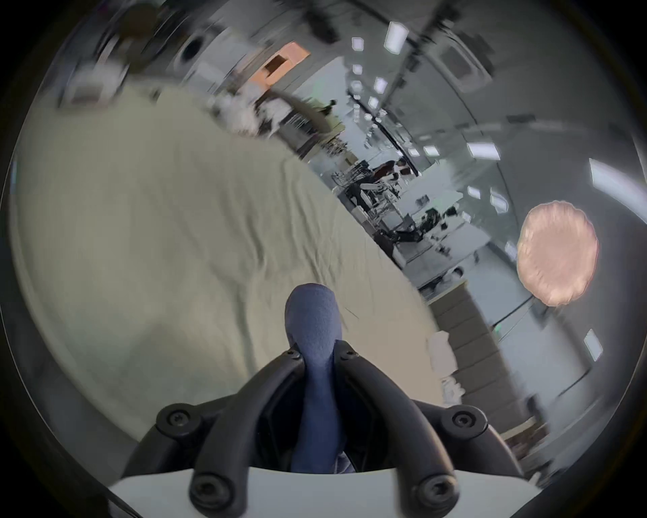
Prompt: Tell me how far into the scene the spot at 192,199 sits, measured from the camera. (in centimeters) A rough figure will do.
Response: Roughly 28 cm.

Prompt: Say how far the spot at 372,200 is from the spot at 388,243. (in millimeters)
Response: Close to 1932 mm.

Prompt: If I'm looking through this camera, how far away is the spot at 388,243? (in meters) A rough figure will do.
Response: Depth: 2.78 m.

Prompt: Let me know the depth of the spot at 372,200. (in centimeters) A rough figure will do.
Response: The spot at 372,200 sits about 431 cm away.

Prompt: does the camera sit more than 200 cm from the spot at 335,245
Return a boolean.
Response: False

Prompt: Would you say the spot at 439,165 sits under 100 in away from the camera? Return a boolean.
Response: False

